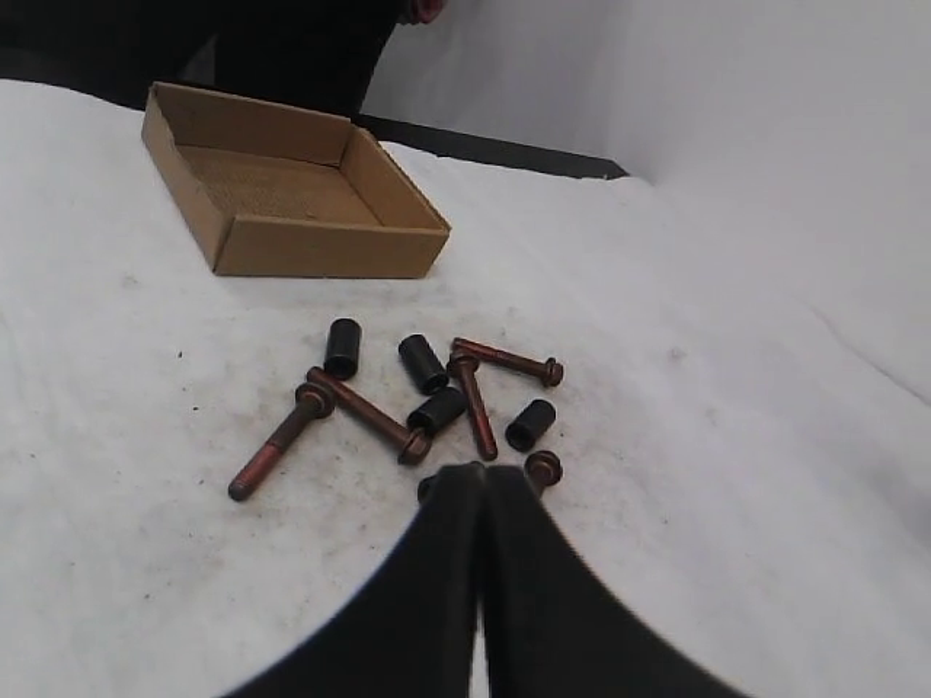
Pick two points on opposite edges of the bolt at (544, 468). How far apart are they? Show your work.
Physical size ≈ 1.9 cm
Edges: (534, 452), (554, 484)
Size in the image = √((554 - 534)² + (484 - 452)²) = 38 px
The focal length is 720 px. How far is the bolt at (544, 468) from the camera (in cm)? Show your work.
Depth = focal length · physical size / size in the image = 720 · 1.9 / 38 = 36.0 cm
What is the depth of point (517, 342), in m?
0.486
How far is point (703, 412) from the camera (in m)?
0.522
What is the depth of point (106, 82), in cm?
53.5
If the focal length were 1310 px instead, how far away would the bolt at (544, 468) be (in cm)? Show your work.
Depth = focal length · physical size / size in the image = 1310 · 1.9 / 38 = 65.5 cm
